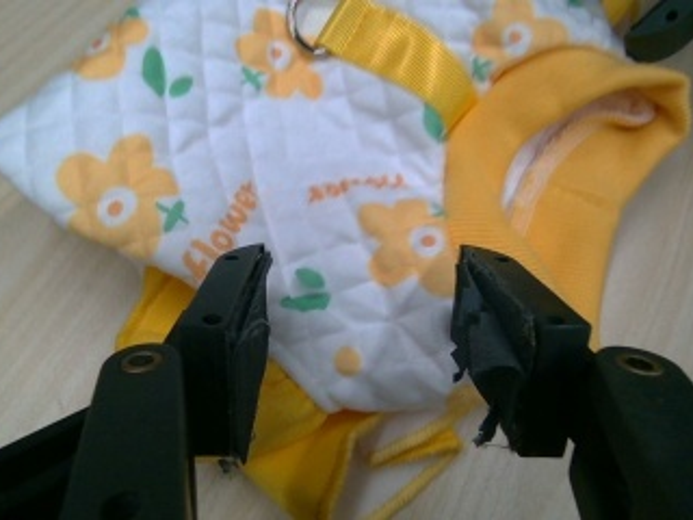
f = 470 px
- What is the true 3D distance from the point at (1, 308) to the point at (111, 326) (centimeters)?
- approximately 3.4 cm
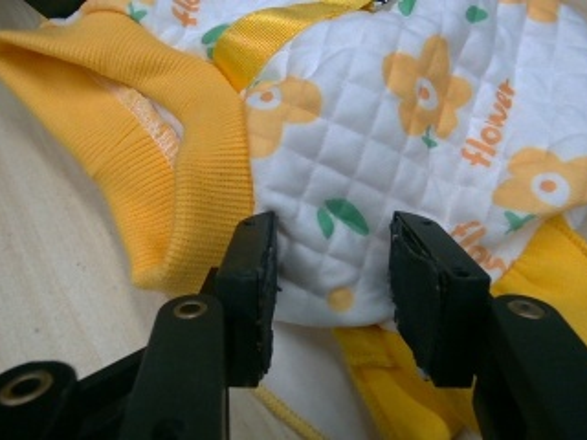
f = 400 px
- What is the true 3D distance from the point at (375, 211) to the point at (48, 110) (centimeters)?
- approximately 10.4 cm
